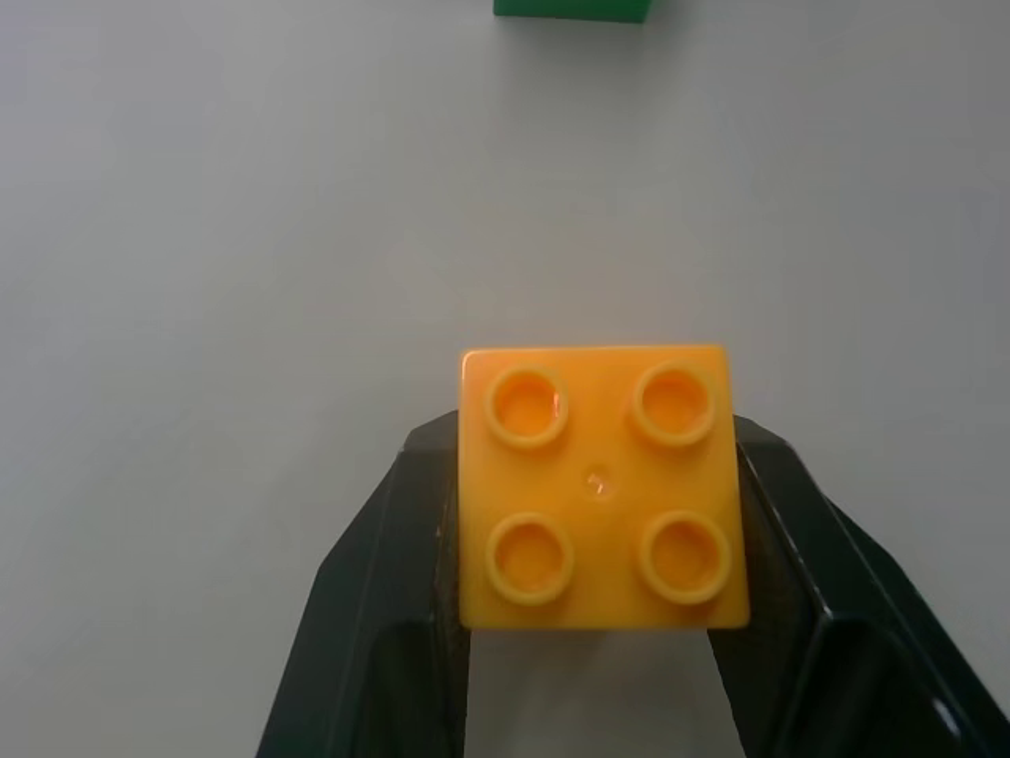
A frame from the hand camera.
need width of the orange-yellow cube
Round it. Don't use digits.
Three centimetres.
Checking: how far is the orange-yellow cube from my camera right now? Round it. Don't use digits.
Seven centimetres.
